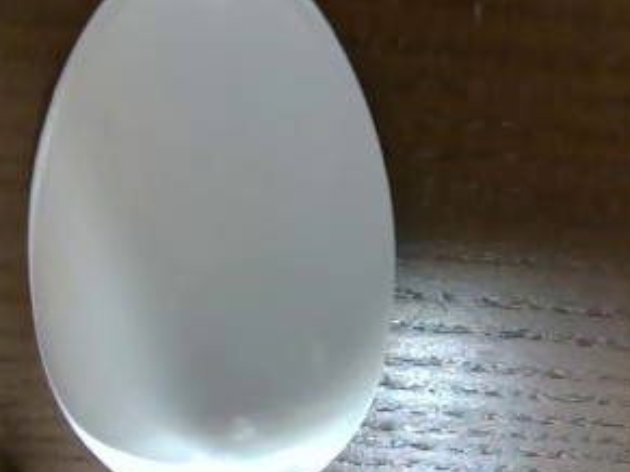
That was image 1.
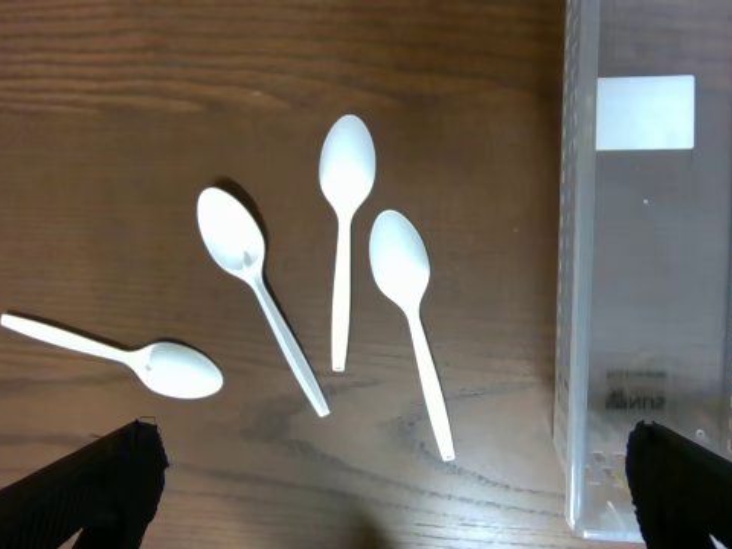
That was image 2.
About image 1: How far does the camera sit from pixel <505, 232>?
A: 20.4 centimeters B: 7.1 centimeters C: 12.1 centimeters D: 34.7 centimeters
B: 7.1 centimeters
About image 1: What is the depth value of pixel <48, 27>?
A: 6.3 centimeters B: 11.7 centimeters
A: 6.3 centimeters
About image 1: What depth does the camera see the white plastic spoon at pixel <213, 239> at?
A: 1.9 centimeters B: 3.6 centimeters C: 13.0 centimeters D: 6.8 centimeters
D: 6.8 centimeters
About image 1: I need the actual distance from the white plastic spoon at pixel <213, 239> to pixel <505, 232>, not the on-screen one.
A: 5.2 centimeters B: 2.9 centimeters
B: 2.9 centimeters
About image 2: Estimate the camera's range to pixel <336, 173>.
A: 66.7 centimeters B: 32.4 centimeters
B: 32.4 centimeters
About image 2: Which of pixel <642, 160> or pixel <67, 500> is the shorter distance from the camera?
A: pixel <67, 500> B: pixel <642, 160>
A: pixel <67, 500>
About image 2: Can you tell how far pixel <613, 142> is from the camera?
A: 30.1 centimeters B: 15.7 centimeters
A: 30.1 centimeters
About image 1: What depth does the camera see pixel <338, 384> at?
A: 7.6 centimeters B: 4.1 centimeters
A: 7.6 centimeters
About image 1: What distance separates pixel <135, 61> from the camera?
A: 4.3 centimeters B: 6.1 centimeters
B: 6.1 centimeters
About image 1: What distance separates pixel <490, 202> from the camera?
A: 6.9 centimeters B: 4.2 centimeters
A: 6.9 centimeters
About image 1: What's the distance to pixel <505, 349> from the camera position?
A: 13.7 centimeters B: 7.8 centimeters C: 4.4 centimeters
B: 7.8 centimeters
